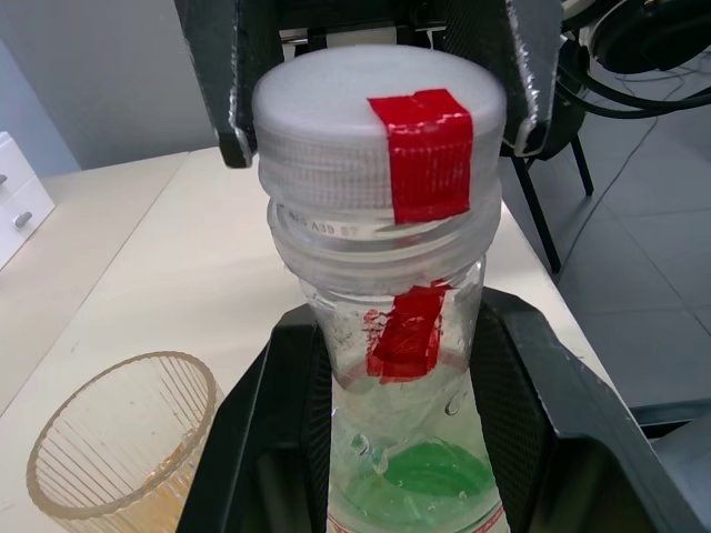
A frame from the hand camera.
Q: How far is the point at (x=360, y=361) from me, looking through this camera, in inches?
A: 2.9 in
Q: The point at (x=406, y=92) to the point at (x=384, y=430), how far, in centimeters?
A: 6.6 cm
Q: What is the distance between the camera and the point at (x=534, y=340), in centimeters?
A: 6.7 cm
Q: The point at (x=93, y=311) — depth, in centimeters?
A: 38.7 cm
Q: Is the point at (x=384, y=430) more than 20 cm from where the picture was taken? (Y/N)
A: N
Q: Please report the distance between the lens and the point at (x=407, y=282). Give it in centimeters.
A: 6.1 cm
